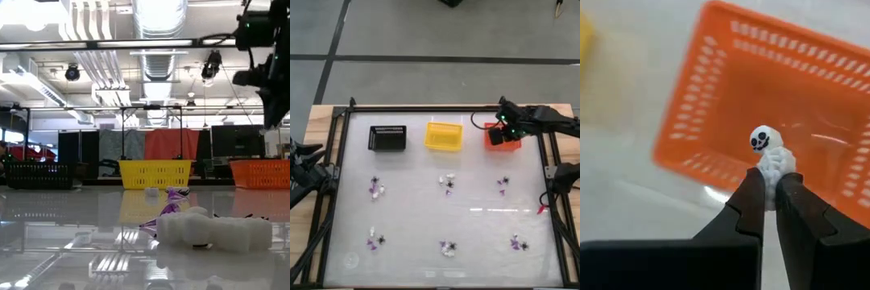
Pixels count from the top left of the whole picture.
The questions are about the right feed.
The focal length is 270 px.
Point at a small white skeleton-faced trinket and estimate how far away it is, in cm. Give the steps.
Location: (768, 151)
Opposite edges: (759, 169), (795, 161)
Apparent size = sqrt((795 - 759)**2 + (169 - 161)**2) = 37 px
Actual size ~ 1.5 cm
Distance = focal length * actual size / apparent size = 270 * 1.5 / 37 = 10.9 cm
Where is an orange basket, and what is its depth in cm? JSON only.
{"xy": [737, 94], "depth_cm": 22.4}
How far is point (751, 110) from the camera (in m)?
0.22
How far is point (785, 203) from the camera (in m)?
0.09
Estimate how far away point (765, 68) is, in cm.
22.1
